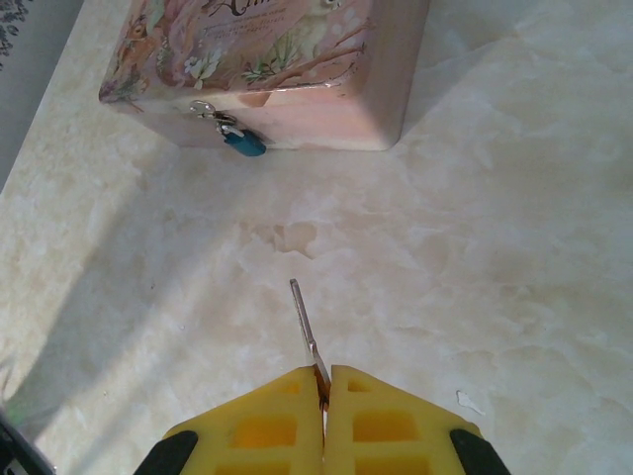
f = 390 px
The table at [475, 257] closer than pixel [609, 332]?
no

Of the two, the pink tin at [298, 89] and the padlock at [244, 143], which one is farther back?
the padlock

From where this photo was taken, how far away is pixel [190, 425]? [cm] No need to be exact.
~7 cm

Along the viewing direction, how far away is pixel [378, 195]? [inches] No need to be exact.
~11 in

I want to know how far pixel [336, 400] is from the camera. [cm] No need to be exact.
~7 cm

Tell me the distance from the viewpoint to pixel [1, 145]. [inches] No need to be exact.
~24 in

